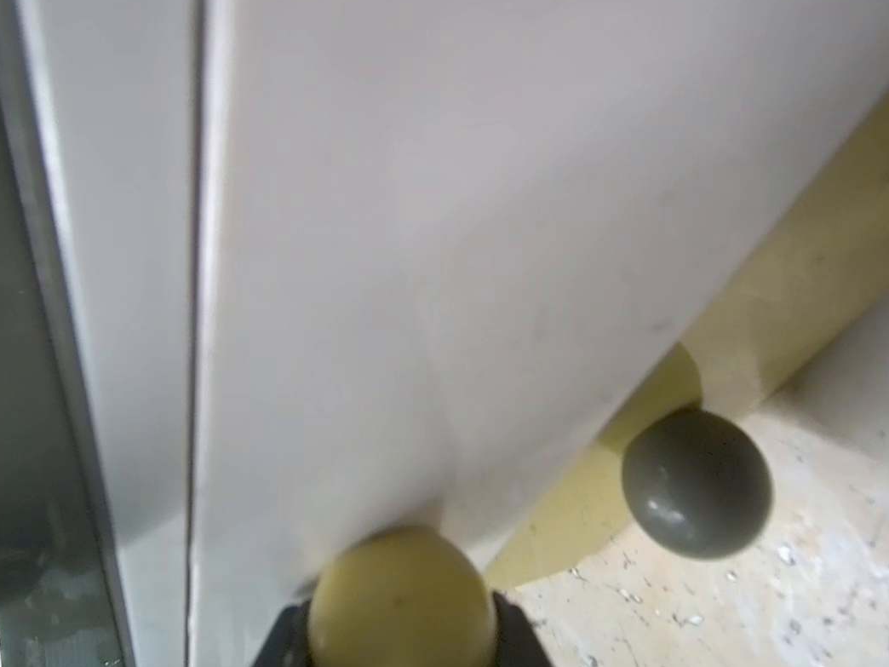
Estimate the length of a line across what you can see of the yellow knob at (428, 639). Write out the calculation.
Actual span ≈ 2.6 cm
Edges: (312, 664), (497, 625)
Apparent span = √((497 - 312)² + (664 - 625)²) = 189 px
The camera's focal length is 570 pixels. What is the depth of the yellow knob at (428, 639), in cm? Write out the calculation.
Distance = focal length · actual span / apparent span = 570 · 2.6 / 189 = 7.8 cm
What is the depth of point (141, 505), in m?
0.073
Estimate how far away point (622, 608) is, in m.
0.192
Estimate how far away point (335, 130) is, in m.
0.042
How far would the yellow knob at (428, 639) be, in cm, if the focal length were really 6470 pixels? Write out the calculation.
Distance = focal length · actual span / apparent span = 6470 · 2.6 / 189 = 89.0 cm
